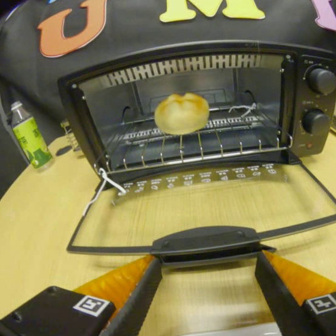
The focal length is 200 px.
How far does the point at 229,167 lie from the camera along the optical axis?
0.888ft

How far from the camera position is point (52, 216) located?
27.0cm

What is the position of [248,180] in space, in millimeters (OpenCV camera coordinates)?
(102, 18, 239)

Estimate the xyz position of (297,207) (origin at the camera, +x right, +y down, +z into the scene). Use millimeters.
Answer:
(143, 49, 181)

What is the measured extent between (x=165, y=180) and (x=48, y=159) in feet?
1.114

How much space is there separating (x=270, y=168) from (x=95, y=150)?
0.239 m

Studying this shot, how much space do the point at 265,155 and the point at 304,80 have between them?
0.420ft

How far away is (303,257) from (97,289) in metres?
0.172

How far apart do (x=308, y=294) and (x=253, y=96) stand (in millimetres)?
334

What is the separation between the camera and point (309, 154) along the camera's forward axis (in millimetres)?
226

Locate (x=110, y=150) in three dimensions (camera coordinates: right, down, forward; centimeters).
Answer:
(-8.3, -2.9, 27.4)

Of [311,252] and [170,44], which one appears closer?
[311,252]

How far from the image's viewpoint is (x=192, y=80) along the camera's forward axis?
1.223 ft

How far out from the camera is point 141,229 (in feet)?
0.686

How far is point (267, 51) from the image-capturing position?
5.94 inches

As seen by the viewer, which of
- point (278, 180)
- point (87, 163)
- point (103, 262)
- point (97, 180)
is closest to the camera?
point (103, 262)

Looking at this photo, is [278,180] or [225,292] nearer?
[225,292]

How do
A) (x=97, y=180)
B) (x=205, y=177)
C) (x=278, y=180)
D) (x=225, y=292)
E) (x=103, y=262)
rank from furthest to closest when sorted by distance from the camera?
1. (x=97, y=180)
2. (x=205, y=177)
3. (x=278, y=180)
4. (x=103, y=262)
5. (x=225, y=292)

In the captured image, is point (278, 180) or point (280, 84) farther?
point (278, 180)

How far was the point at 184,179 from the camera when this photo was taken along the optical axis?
27.2cm

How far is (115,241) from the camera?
0.202 metres

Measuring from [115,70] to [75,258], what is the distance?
0.785ft

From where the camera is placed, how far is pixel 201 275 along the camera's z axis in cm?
14.7
